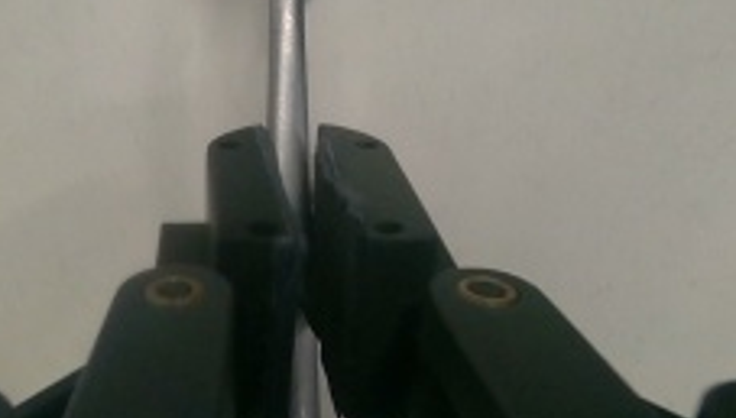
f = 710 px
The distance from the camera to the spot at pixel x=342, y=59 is 13.5 centimetres.
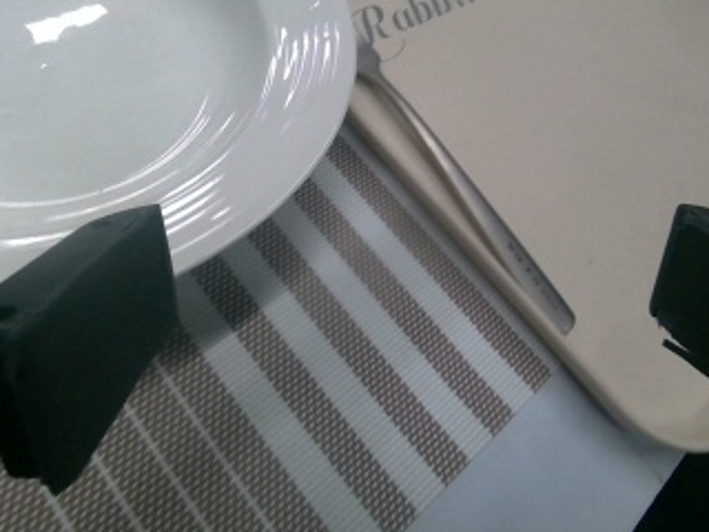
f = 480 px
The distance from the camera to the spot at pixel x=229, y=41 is 18.8 centimetres.
